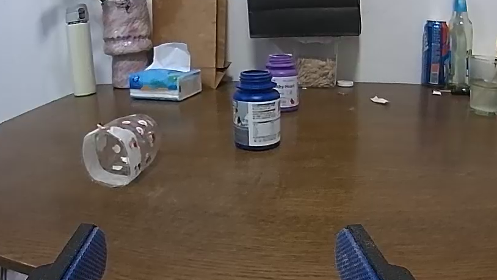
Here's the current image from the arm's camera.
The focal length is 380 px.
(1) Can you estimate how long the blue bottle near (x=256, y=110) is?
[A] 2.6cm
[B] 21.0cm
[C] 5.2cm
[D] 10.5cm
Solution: [D] 10.5cm
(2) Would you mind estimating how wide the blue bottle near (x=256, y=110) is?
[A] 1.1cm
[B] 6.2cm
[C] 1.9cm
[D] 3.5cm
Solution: [B] 6.2cm
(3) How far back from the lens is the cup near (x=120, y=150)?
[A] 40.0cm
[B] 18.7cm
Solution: [A] 40.0cm
